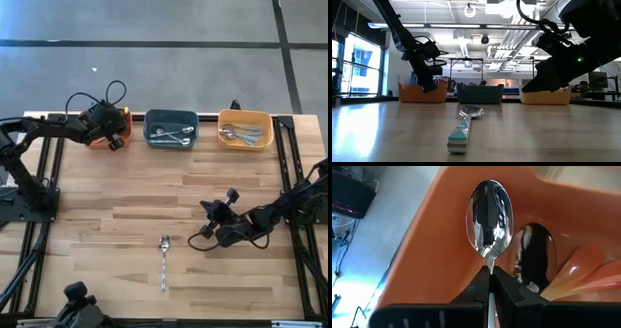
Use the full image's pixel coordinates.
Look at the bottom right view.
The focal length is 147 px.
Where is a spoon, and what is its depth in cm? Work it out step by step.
Location: (490, 222)
Endpoints: (473, 227), (513, 227)
Apparent span = 513 - 473 = 40 px
Real span ≈ 2.8 cm
Distance = focal length * real span / apparent span = 147 * 2.8 / 40 = 10.3 cm
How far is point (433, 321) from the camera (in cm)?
3.6
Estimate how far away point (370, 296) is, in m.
1.699
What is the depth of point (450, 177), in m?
0.086
